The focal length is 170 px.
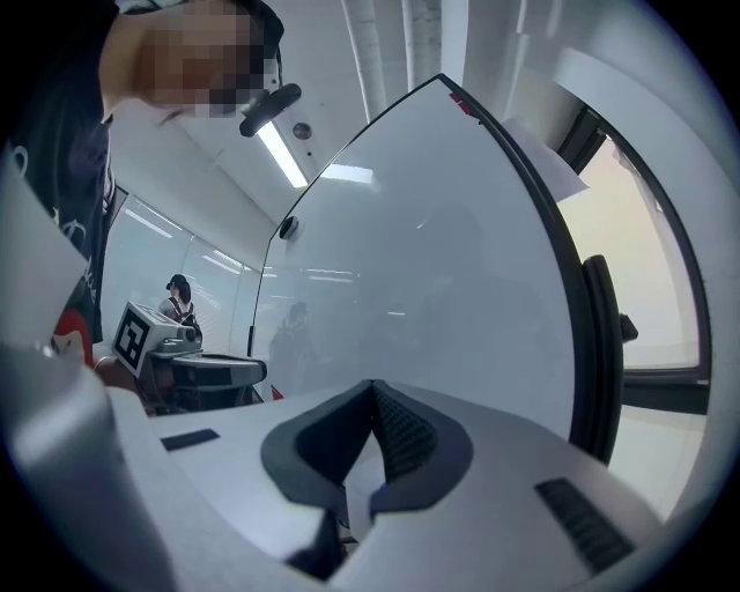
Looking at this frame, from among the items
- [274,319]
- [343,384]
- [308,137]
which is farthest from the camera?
[308,137]

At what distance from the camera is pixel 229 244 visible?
2.651 m

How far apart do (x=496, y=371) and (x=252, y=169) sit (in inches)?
137.76

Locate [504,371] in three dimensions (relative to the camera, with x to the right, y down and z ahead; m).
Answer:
(0.118, 0.068, 0.125)

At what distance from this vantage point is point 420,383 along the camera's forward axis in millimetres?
180

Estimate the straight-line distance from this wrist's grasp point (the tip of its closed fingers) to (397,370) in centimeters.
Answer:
11.4

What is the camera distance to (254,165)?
2.052m

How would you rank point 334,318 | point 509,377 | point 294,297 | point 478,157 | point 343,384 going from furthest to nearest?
point 294,297 → point 334,318 → point 343,384 → point 478,157 → point 509,377

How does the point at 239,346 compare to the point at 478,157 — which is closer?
the point at 478,157

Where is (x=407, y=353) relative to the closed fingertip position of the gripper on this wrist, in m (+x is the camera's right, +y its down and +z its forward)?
(0.051, 0.017, 0.094)

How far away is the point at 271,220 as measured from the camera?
333.3 centimetres

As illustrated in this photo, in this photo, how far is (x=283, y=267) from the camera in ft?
2.138

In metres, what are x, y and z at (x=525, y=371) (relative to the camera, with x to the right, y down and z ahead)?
(0.131, 0.065, 0.112)

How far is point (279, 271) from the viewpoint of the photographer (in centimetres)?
69.2

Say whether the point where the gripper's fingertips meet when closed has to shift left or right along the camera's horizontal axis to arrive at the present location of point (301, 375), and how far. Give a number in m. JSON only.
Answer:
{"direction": "left", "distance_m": 0.160}

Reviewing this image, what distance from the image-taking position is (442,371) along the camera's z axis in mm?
166

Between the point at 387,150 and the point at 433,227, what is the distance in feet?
0.847

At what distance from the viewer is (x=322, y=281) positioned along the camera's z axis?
0.387 m

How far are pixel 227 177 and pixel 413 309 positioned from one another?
158.96 inches

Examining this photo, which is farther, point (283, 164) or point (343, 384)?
point (283, 164)

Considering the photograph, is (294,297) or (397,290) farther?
(294,297)

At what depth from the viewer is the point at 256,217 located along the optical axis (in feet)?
9.916

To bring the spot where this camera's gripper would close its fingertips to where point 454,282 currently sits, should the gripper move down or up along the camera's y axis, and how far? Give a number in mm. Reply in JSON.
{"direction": "up", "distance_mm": 66}

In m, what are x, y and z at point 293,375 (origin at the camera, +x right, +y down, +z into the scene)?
(-0.204, 0.210, 0.411)

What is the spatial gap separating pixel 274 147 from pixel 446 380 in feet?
7.382

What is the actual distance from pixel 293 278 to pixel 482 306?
0.533 metres

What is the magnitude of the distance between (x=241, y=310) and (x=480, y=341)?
381.8cm
